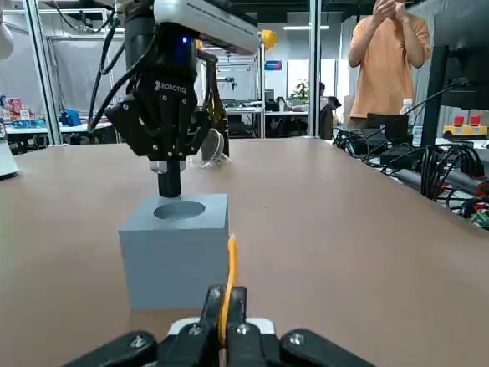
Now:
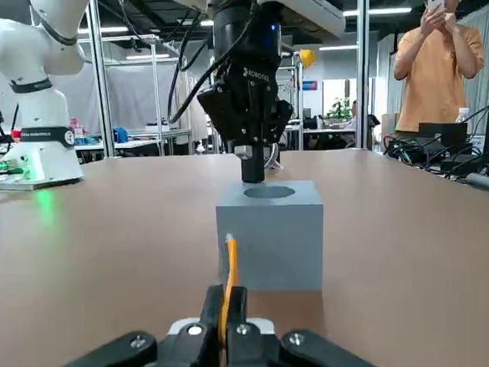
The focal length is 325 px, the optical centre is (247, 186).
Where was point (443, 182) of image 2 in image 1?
[377, 177]
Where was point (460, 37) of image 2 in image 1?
[409, 27]
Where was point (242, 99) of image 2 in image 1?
[154, 115]
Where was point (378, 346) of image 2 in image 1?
hidden
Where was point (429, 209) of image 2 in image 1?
[355, 209]
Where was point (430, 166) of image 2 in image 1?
[371, 159]
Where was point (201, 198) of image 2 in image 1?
[140, 197]
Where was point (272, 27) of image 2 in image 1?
[184, 39]
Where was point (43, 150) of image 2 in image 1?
out of view
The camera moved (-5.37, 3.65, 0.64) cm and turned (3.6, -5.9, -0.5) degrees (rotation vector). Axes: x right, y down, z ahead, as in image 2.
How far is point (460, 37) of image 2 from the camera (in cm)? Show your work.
In image 1: (409, 27)
Lens distortion: small
With the camera's turn undone = (409, 27) rotated by (-3.6, 5.9, 0.5) degrees = (449, 45)
Shift in x = 449 - 460 = -11 px
Pixels from centre = 449 - 247 = 202 px
Depth = (focal length * move right - pixels from centre * move ahead) / shift = (325 * (-5.37) - 202 * 0.64) / (-11) = (-1745.25 - 129.28) / (-11) = -1874.53 / (-11) = 170.4 cm
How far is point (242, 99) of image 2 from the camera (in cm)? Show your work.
In image 1: (154, 115)
Lens distortion: small
With the camera's turn undone = (154, 115) rotated by (-3.6, 5.9, 0.5) degrees = (191, 137)
Shift in x = 191 - 242 = -51 px
Pixels from centre = 191 - 247 = -56 px
Depth = (focal length * move right - pixels from centre * move ahead) / shift = (325 * (-5.37) - (-56) * 0.64) / (-51) = (-1745.25 - (-35.84)) / (-51) = -1709.41 / (-51) = 33.5 cm
